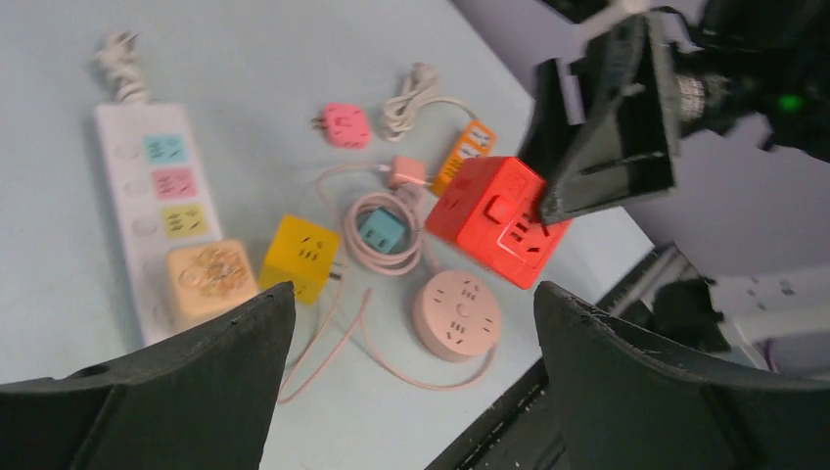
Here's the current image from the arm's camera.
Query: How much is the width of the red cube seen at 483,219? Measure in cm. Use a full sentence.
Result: The red cube seen at 483,219 has a width of 7.6 cm.
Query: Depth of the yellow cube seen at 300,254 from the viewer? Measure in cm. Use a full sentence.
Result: From the lens, the yellow cube seen at 300,254 is about 38.9 cm away.
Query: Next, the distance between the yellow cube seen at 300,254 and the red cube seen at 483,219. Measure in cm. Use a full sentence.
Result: distance from the yellow cube seen at 300,254 to the red cube seen at 483,219 is roughly 21.4 cm
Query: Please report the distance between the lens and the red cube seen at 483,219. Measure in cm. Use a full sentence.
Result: Along the camera's viewing axis, the red cube seen at 483,219 is 23.3 cm out.
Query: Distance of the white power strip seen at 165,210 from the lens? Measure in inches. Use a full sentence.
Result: From the lens, the white power strip seen at 165,210 is about 15.1 in away.
